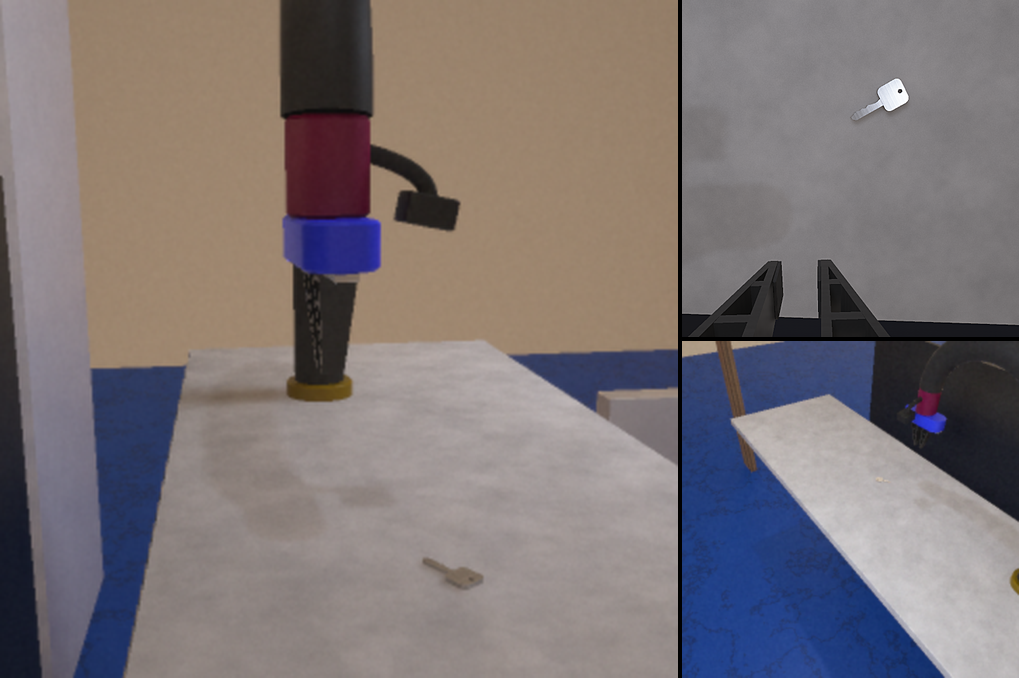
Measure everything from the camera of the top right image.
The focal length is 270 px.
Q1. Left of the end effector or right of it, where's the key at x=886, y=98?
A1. For the key at x=886, y=98, it's right.

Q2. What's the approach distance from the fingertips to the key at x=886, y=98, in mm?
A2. Roughly 142 mm ahead of the tips.

